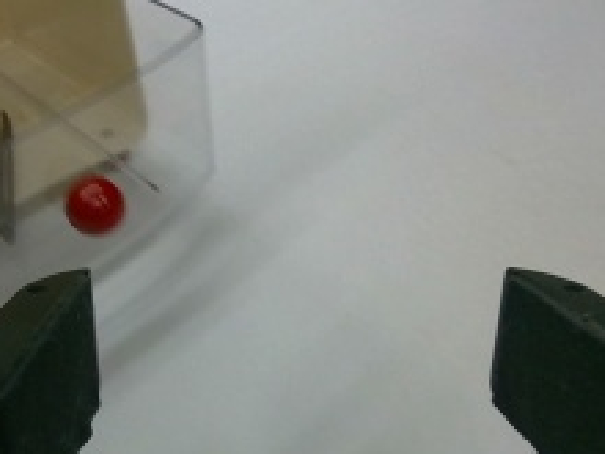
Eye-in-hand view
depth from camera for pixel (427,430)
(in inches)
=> About 7.4 in.
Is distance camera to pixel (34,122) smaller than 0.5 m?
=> Yes.
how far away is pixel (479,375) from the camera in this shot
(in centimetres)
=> About 20.2 cm.
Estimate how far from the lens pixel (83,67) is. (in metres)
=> About 0.267 m.
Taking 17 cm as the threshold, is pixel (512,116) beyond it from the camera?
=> Yes.
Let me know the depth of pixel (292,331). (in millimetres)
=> About 212 mm.
